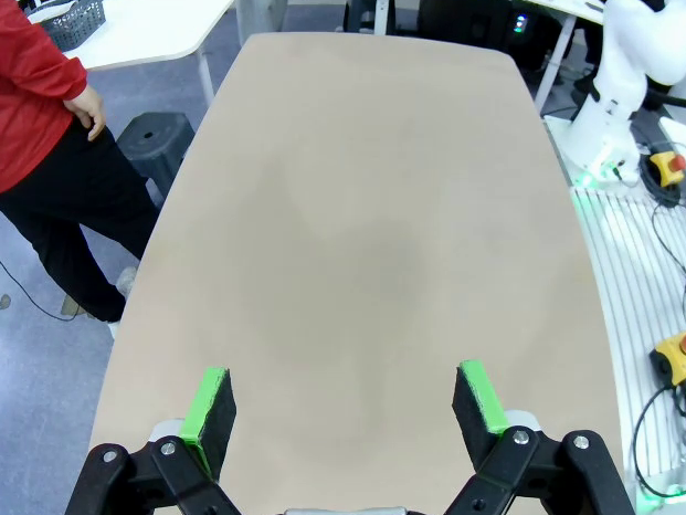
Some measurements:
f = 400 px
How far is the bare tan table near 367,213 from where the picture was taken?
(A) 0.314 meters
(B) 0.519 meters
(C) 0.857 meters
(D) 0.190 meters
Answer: (B)
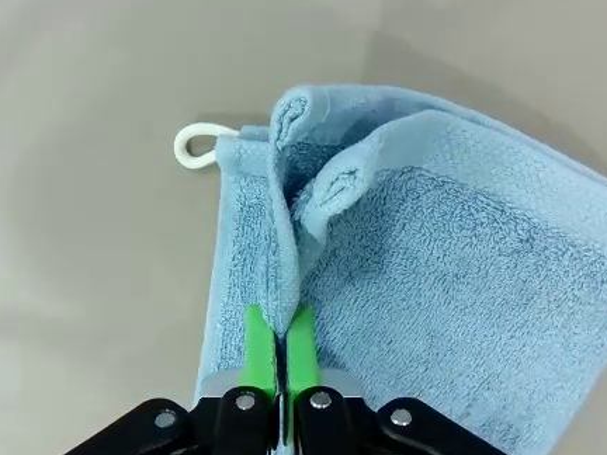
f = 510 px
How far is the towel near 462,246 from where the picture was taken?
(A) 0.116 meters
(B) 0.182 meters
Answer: (B)
